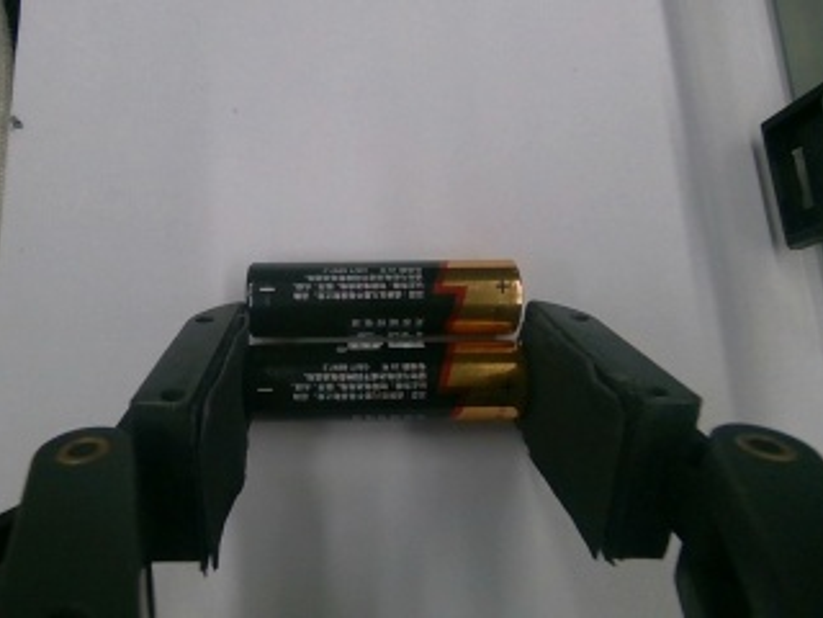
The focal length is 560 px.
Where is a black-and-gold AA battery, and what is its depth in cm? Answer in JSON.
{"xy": [384, 299], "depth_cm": 9.2}
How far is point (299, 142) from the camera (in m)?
0.119
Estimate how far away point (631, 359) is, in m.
0.072
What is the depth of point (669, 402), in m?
0.061
